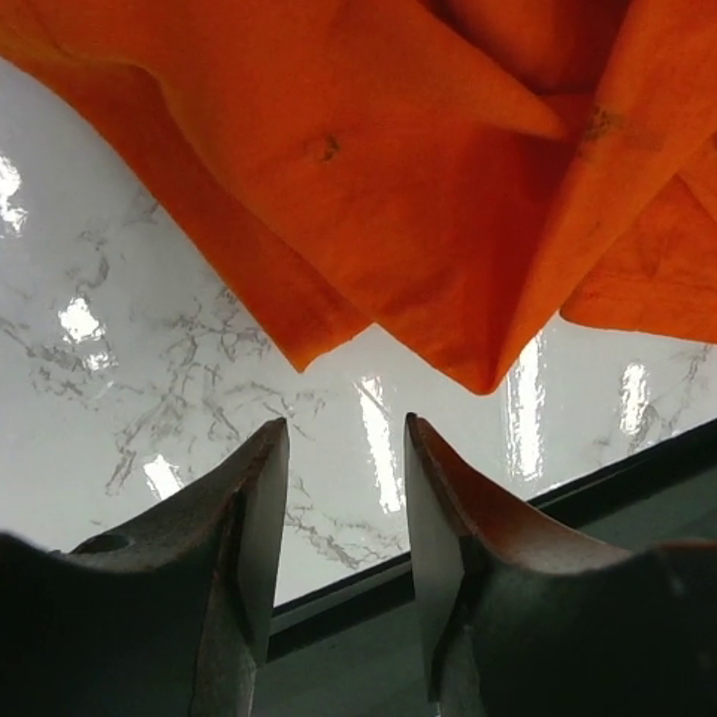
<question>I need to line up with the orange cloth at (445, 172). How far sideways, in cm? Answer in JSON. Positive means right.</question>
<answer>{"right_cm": 2.8}</answer>
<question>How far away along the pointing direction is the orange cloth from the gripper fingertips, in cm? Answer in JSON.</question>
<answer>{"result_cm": 6.0}</answer>
